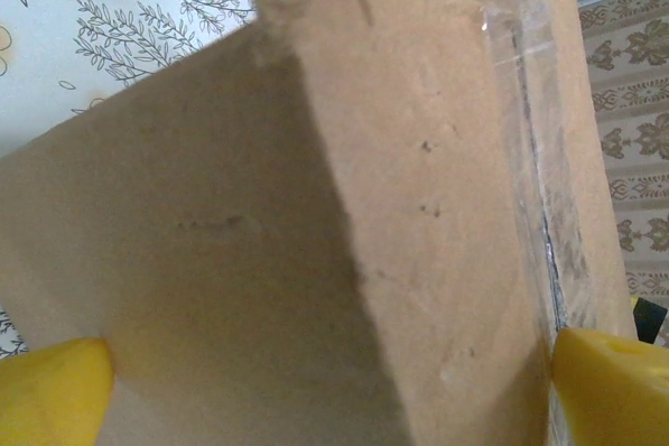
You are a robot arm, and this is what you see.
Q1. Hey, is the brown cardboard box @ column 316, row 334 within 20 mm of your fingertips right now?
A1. No

